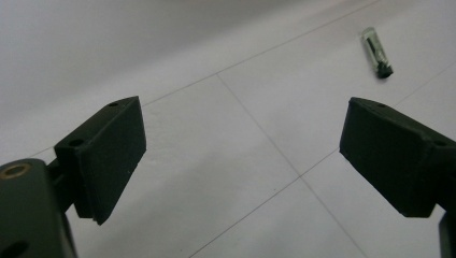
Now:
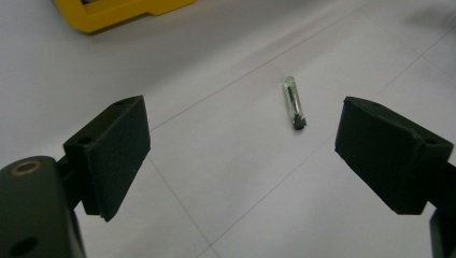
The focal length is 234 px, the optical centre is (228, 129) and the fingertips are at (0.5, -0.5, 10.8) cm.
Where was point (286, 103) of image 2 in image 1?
[366, 53]
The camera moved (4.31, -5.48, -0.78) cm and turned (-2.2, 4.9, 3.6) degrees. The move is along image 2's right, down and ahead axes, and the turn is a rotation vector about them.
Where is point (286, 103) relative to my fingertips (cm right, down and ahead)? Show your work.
In image 1: (366, 53)
Lens distortion: small
Without the rotation = (366, 53) rotated by (2.2, -4.9, -3.6) degrees = (337, 39)
Shift in y = 39 - 103 = -64 px
Pixels from centre = 39 - 129 = -90 px
Depth = (focal length * move down - pixels from centre * move ahead) / shift = (234 * (-5.48) - (-90) * (-0.78)) / (-64) = (-1282.32 - 70.2) / (-64) = -1352.52 / (-64) = 21.1 cm
Right of the camera = (x - centre x) * depth / focal length = (286 - 228) * 21.1 / 234 = 5.2 cm
Down from the camera = (y - centre y) * depth / focal length = (103 - 129) * 21.1 / 234 = -2.3 cm
Offset = (right, down, depth) - fingertips = (5.2, -2.3, 21.1) - (0.5, -0.5, 10.8) = (4.7, -1.8, 10.3) cm
Between the fingers? no
